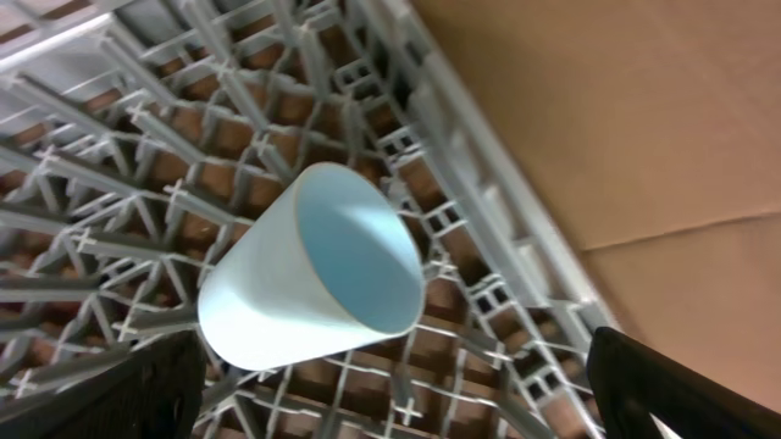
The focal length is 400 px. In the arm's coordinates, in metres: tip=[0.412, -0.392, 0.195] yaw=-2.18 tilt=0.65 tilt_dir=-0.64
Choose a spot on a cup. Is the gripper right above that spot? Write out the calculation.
Cup: at (313, 288)
Going straight down, the gripper lands at: (383, 345)
Offset right in the image ≈ -0.025 m
Offset up in the image ≈ 0.019 m
Image right, in the arm's axes = (cos(yaw), sin(yaw)) = (cos(-2.18), sin(-2.18)) = (-0.572, -0.820)
Image up, in the arm's axes = (-sin(yaw), cos(yaw)) = (0.820, -0.572)
Move = offset right × image right + offset up × image up = -0.025 × (-0.572, -0.820) + 0.019 × (0.820, -0.572) = (0.030, 0.010) m
Target = tip + move = (0.412, -0.392) + (0.030, 0.010) = (0.442, -0.382) m
Length of the move = √(0.030² + 0.010²) = 0.032 m
Lined up (within 0.02 m)? 0.032 ≥ 0.02, so no
